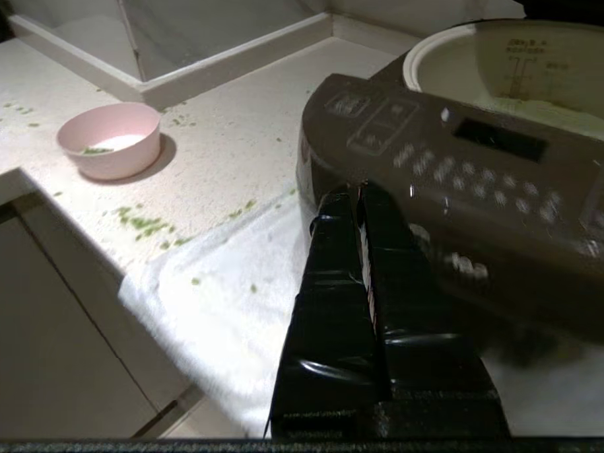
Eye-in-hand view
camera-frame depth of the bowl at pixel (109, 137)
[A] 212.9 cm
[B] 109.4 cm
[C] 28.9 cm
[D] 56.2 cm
[D] 56.2 cm
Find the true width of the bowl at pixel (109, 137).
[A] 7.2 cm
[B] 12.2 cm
[B] 12.2 cm
